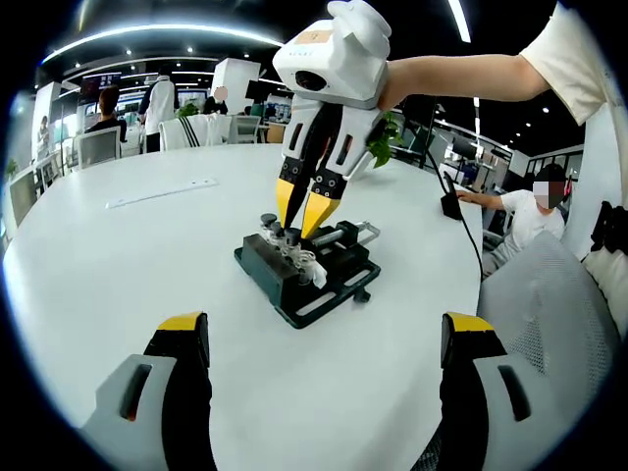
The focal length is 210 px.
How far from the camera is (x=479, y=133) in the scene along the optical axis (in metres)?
3.741

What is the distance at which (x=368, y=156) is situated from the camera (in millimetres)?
160

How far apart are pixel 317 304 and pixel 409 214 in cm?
40.6

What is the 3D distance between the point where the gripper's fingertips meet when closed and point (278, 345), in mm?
72

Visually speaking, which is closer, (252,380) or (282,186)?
(252,380)

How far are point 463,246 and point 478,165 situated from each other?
475.1 centimetres

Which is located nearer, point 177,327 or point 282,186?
point 177,327

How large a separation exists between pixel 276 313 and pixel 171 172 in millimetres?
556

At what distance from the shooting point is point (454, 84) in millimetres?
149

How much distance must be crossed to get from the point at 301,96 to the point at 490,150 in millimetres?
5971

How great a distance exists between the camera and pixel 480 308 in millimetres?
240

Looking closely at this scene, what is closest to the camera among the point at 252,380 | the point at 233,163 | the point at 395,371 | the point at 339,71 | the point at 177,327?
the point at 177,327

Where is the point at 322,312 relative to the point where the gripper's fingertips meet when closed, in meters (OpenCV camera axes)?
(-0.002, 0.026, 0.080)

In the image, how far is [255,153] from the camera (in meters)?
0.839

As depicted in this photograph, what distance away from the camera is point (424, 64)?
143 mm

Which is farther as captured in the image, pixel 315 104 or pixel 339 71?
pixel 315 104

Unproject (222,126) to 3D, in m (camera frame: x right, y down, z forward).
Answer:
(-0.518, -0.534, 0.902)

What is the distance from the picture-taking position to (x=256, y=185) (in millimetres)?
489

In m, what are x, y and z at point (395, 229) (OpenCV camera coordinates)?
(0.156, 0.002, 0.413)

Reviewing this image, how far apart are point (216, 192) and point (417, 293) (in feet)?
1.412

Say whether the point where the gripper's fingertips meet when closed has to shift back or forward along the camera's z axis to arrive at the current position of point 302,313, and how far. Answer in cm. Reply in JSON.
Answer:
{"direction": "forward", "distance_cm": 7.7}

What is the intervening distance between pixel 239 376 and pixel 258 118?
2830mm

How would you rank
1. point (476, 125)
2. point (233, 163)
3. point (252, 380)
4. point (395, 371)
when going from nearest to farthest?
1. point (252, 380)
2. point (395, 371)
3. point (233, 163)
4. point (476, 125)

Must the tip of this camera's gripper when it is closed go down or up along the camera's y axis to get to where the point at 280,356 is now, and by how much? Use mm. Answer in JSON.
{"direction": "down", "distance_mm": 50}

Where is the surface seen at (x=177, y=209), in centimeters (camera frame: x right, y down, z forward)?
(-27.0, -3.5, 31.9)

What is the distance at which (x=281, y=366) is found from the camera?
0.456 ft

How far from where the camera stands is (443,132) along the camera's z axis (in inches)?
172.58
